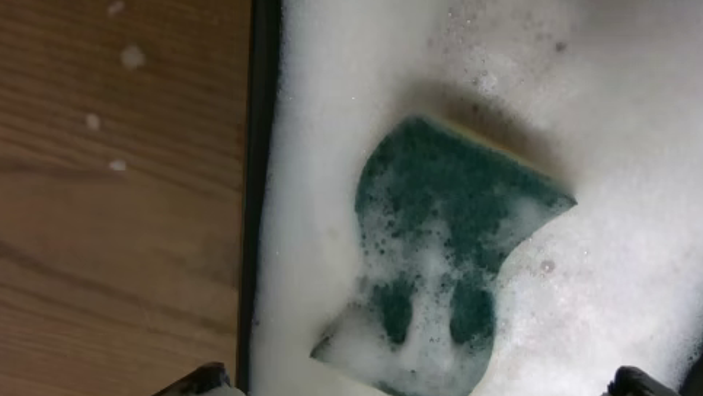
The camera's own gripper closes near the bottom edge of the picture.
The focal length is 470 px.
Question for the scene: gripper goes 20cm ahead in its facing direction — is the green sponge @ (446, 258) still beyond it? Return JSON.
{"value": false}
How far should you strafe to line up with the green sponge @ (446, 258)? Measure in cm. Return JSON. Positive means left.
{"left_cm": -1.2}
